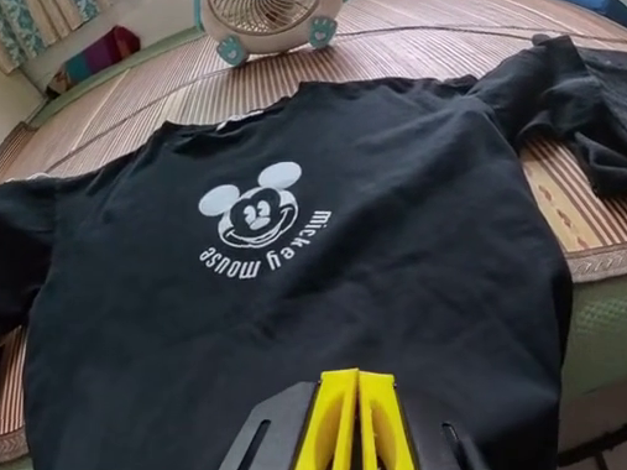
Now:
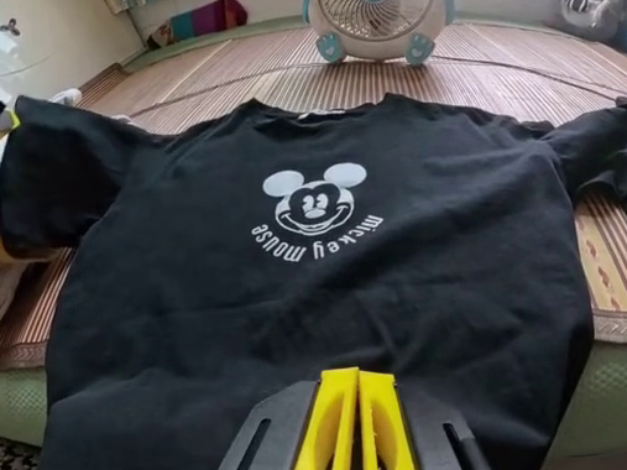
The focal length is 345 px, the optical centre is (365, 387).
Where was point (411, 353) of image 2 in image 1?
[397, 339]
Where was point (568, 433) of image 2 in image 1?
[570, 380]
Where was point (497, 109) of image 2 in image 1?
[415, 73]
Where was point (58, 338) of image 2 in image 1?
[33, 420]
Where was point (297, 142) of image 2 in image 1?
[222, 155]
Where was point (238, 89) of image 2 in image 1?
[147, 116]
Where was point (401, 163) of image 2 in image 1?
[333, 151]
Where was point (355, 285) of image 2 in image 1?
[321, 286]
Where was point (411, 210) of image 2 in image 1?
[357, 196]
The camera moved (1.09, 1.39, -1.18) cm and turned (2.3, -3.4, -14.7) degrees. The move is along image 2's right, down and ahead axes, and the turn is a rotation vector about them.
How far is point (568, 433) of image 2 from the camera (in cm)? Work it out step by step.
In image 1: (570, 380)
Lens distortion: too large to triangulate
Estimated depth ≈ 35.2 cm
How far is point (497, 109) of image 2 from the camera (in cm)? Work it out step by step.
In image 1: (415, 73)
Lens distortion: too large to triangulate
Estimated depth ≈ 49.8 cm
